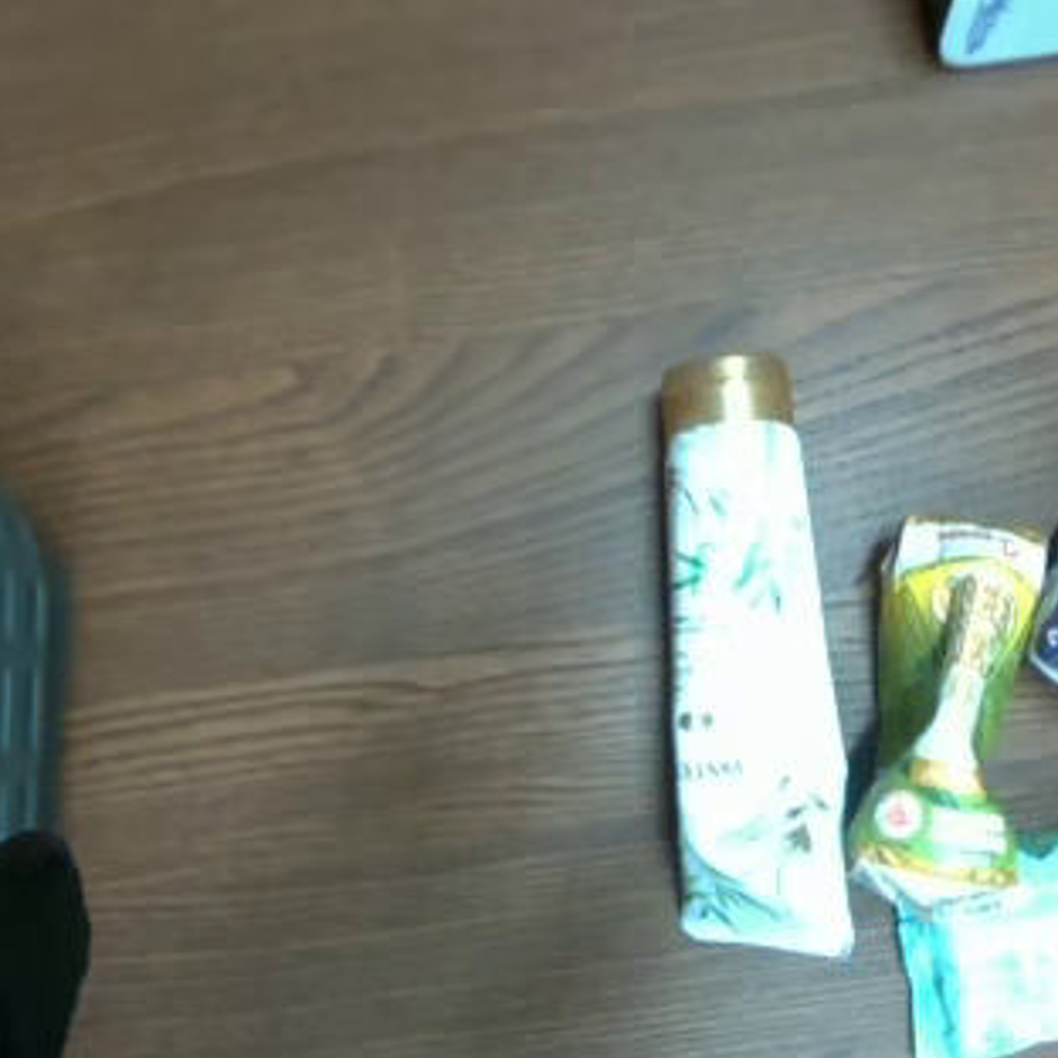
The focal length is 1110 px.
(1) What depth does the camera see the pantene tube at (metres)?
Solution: 0.376
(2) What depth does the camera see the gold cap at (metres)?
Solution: 0.400
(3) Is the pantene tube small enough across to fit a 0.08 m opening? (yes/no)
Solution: Yes.
